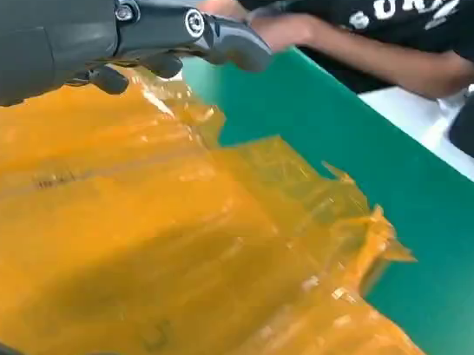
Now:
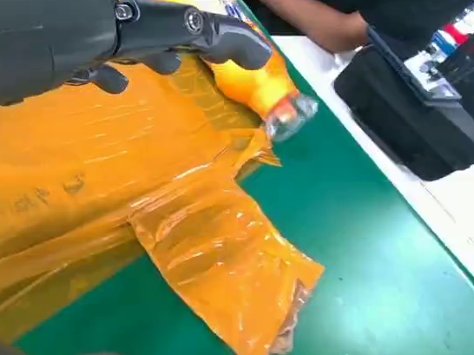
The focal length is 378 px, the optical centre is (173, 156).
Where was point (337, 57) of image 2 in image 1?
[441, 103]
